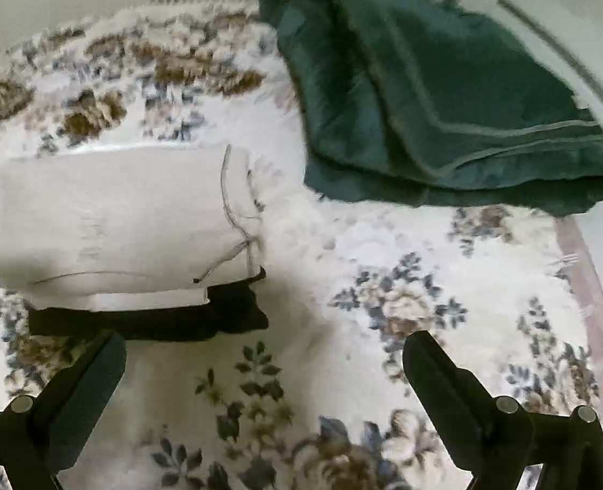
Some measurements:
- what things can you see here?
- there's a dark green cloth, a folded beige fabric item with something black under it, a floral sheet, and two black gripper fingers.
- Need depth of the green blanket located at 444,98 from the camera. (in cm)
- 33.7cm.
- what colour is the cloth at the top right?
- dark green
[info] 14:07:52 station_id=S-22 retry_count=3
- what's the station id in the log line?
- the station id is S-22.
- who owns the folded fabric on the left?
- can't tell from the photo
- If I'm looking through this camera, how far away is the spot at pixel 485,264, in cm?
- 51.2cm.
